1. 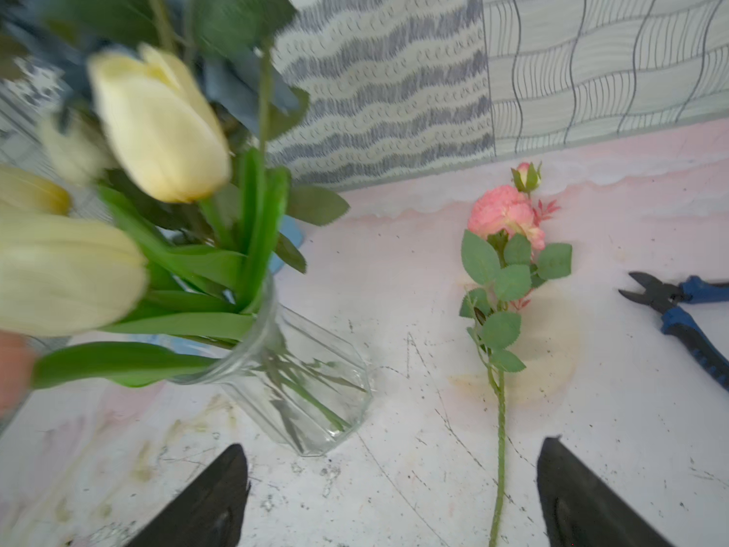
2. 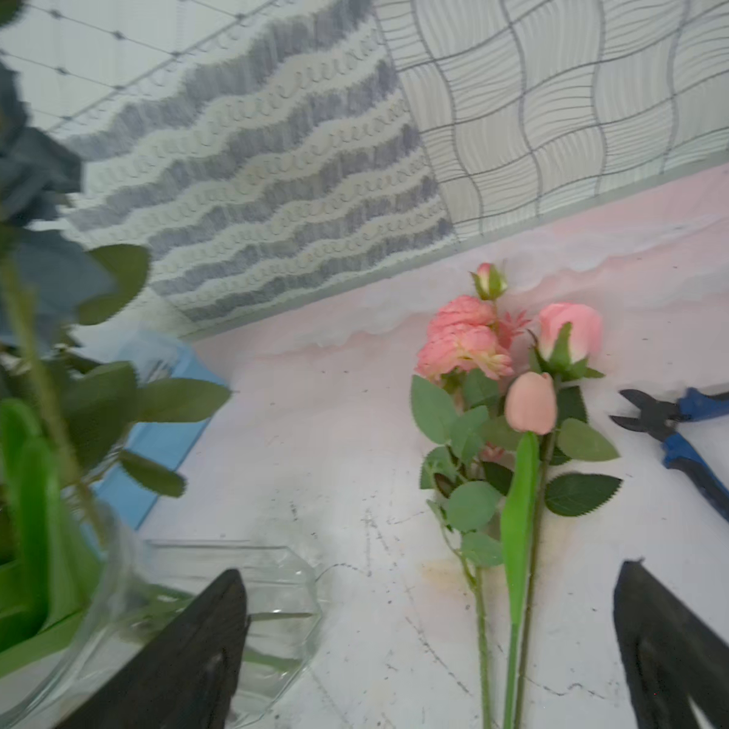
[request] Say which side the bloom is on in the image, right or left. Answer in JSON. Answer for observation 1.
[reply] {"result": "left"}
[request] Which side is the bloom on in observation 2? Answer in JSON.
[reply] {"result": "right"}
